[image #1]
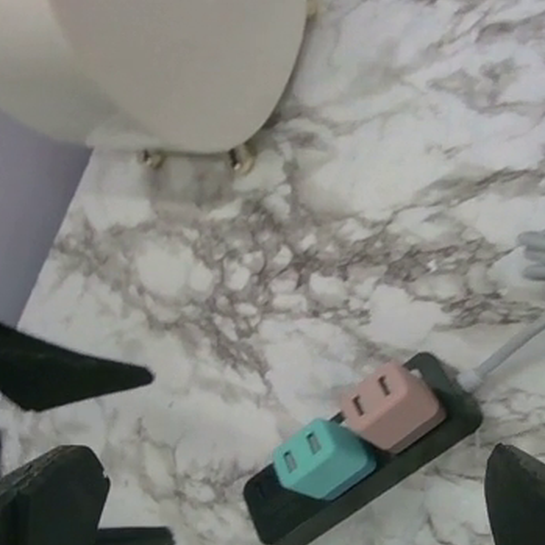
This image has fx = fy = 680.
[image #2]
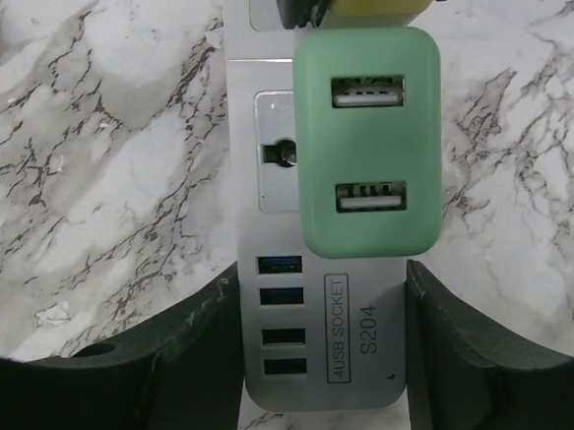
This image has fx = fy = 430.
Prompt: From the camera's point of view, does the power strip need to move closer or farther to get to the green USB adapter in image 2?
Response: closer

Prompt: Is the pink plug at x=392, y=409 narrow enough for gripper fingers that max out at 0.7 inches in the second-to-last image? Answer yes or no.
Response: no

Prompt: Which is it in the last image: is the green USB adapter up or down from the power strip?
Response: up

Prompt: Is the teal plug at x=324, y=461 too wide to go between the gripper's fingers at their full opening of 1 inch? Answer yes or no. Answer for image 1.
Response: yes

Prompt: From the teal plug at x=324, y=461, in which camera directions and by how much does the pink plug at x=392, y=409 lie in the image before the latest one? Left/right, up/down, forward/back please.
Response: right: 1.4 inches, up: 1.1 inches and back: 0.4 inches

